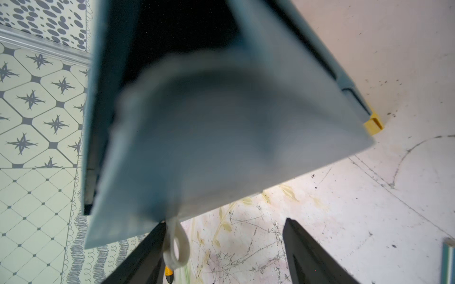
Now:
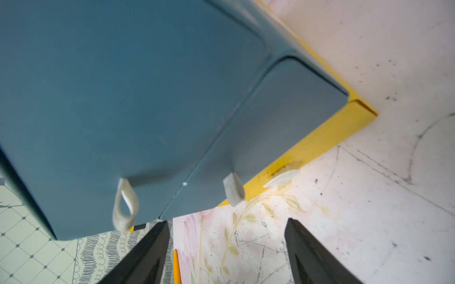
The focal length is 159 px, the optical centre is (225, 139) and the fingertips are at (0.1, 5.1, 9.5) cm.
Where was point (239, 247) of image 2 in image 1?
[232, 225]
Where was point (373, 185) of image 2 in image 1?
[362, 185]
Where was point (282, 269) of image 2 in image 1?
[271, 246]
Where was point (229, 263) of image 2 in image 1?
[222, 237]
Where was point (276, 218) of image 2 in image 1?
[271, 204]
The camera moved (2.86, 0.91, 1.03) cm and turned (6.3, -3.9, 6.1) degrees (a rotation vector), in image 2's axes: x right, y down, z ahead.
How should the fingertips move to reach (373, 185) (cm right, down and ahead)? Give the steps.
Same point in image 1: (362, 185)
Lens distortion: small
With the camera's turn undone = (362, 185) rotated by (-6.3, 3.9, -6.1) degrees = (393, 191)
Shift in x = 393 - 373 = 20 px
Pixels from centre = 393 - 225 = 168 px
Depth = (focal length * move right - pixels from centre * move ahead) / shift = (159 * 2.86 - 168 * 1.03) / 20 = (454.74 - 173.04) / 20 = 281.7 / 20 = 14.1 cm
Right of the camera ≈ 13.2 cm
Down from the camera ≈ 3.9 cm
From the fingertips = (right, down, depth) - fingertips = (13.2, 3.9, 14.1) - (0.1, 5.1, 9.5) = (13.1, -1.2, 4.6) cm
Would the fingertips close on that exact spot? no
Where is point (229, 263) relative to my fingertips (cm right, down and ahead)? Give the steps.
Same point in image 1: (222, 237)
Lens distortion: small, but non-square pixels can throw off triangulation
Depth by eye ≈ 29.8 cm
Right of the camera ≈ 0.9 cm
Down from the camera ≈ 21.7 cm
From the fingertips = (right, down, depth) - fingertips = (0.9, 21.7, 29.8) - (0.1, 5.1, 9.5) = (0.8, 16.6, 20.3) cm
Would the fingertips close on that exact spot? no
